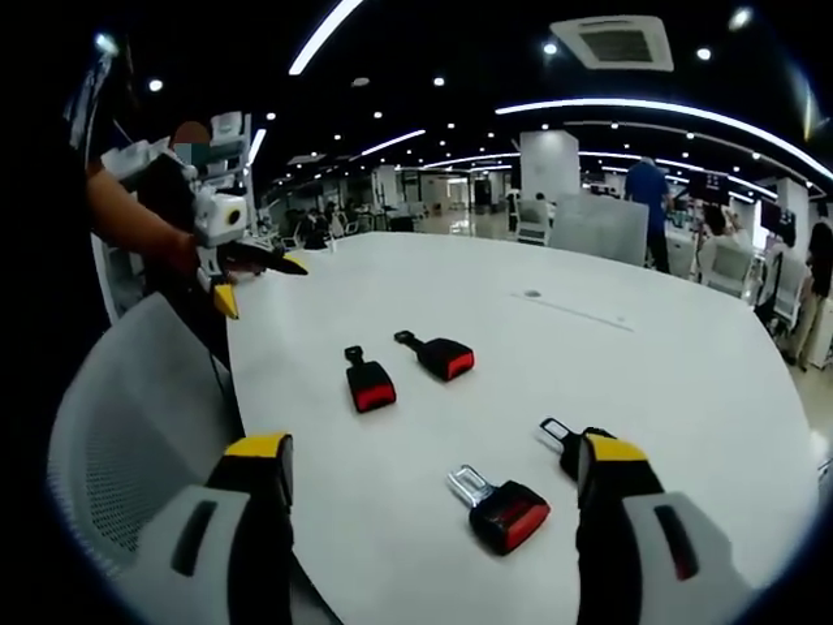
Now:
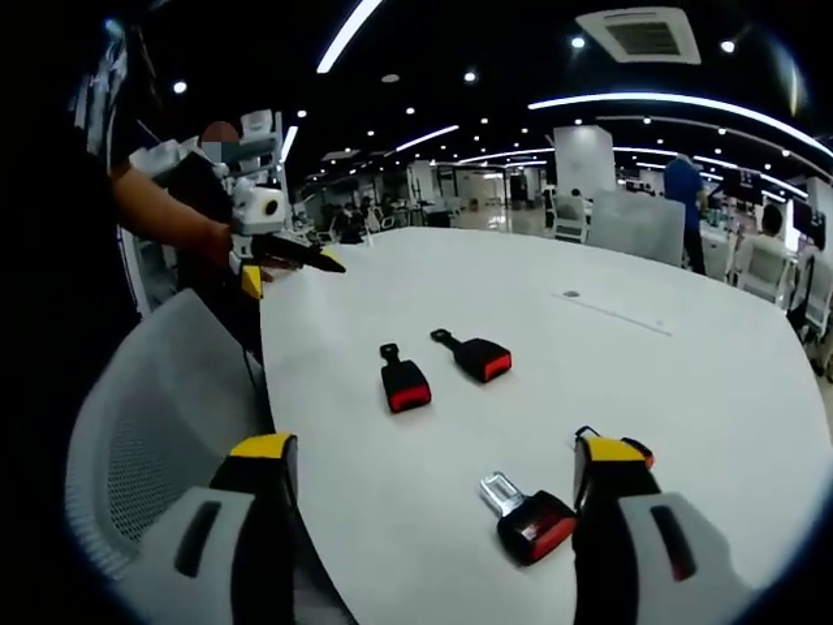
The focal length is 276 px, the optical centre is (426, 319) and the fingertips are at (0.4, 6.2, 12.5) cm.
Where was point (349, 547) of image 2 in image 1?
[325, 544]
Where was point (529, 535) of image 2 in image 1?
[500, 523]
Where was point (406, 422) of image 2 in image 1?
[372, 421]
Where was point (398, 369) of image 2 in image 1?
[363, 370]
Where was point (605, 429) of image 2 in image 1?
[569, 421]
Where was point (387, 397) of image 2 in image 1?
[352, 398]
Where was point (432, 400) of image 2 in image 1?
[397, 399]
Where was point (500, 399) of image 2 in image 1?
[463, 396]
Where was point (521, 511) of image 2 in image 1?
[491, 501]
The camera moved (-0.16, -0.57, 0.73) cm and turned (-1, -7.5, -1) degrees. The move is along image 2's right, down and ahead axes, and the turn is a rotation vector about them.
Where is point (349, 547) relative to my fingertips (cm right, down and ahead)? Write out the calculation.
In image 1: (325, 544)
Lens distortion: significant, but it mostly cancels in the depth
Without the rotation = (325, 544) rotated by (1, 7.5, 1) degrees = (362, 526)
Parallax in y = 526 - 547 = -21 px
Pixels from centre = 526 - 319 = 207 px
Depth = (focal length · move down - pixels from centre · move ahead) / parallax = (276 · (-0.57) - 207 · 0.73) / (-21) = (-157.32 - 151.11) / (-21) = -308.43 / (-21) = 14.7 cm
Right of the camera ≈ -5.7 cm
Down from the camera ≈ 16.9 cm
From the fingertips = (right, down, depth) - fingertips = (-5.7, 16.9, 14.7) - (0.4, 6.2, 12.5) = (-6.1, 10.7, 2.2) cm
Between the fingers? no
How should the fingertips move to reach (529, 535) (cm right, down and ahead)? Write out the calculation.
In image 1: (500, 523)
Lens distortion: too large to triangulate
Depth by eye ≈ 12.9 cm
Right of the camera ≈ 6.6 cm
Down from the camera ≈ 14.0 cm
From the fingertips = (right, down, depth) - fingertips = (6.6, 14.0, 12.9) - (0.4, 6.2, 12.5) = (6.2, 7.8, 0.4) cm
Between the fingers? no
